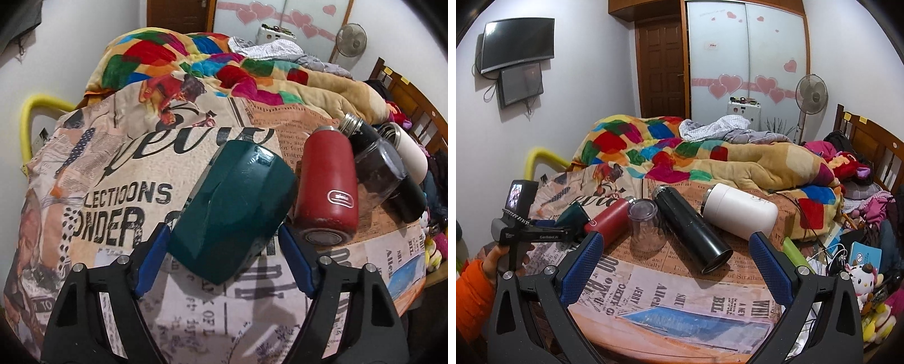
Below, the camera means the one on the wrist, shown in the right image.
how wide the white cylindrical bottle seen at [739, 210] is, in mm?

79 millimetres.

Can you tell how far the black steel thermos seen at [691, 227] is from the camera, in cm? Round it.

28 centimetres.

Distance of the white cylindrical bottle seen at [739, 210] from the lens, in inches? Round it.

11 inches.

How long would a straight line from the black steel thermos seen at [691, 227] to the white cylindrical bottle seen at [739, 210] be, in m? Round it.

0.09 metres.

